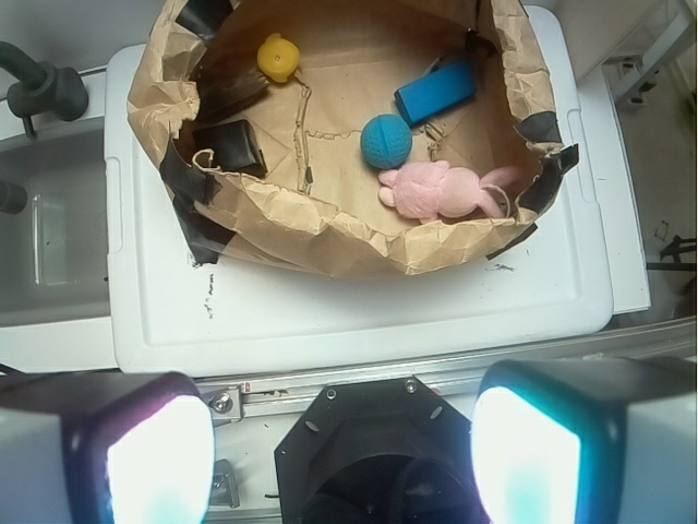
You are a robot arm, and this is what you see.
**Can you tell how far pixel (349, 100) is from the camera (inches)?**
roughly 11.1 in

